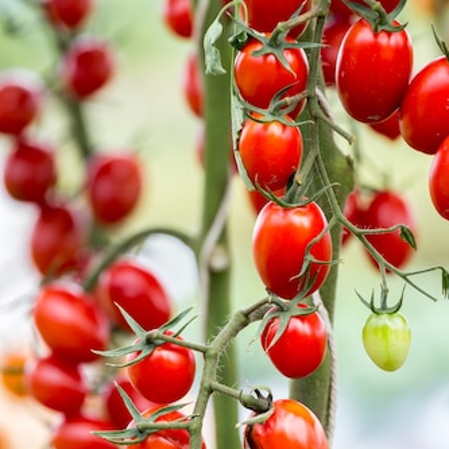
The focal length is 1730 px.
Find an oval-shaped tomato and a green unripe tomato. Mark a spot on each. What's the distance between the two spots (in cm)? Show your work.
Oval-shaped tomato: pixel (294, 448), depth ≈ 56.8 cm
Green unripe tomato: pixel (387, 340), depth ≈ 59.9 cm
Gap in the image plane ≈ 4.9 cm
Depth gap = 59.9 - 56.8 = 3.1 cm
Distance = √(gap in the image plane² + depth gap²) = √(4.9² + 3.1²) = 5.8 cm
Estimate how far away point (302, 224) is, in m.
0.577
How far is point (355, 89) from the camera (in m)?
0.597
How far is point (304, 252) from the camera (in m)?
0.576
